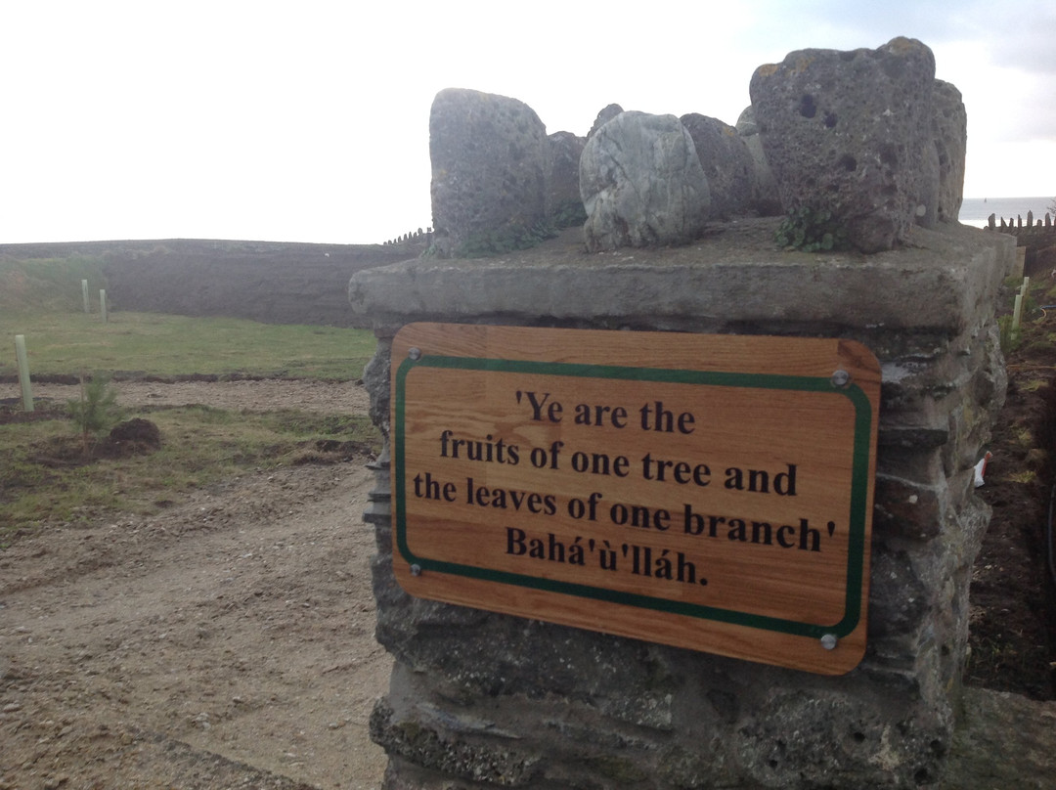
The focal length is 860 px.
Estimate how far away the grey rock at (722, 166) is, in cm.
236.9
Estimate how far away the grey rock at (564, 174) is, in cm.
258.0
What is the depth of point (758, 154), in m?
2.451
